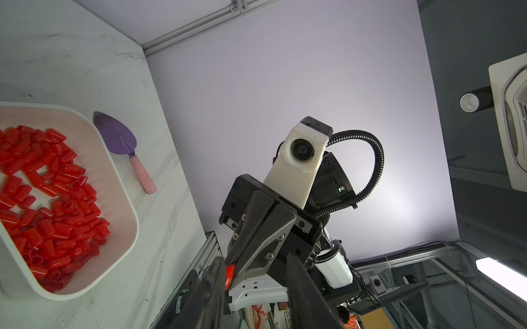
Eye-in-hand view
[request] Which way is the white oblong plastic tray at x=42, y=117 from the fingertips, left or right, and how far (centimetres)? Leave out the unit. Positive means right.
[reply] -32.8
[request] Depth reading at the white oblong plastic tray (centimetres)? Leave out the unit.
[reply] 27.9
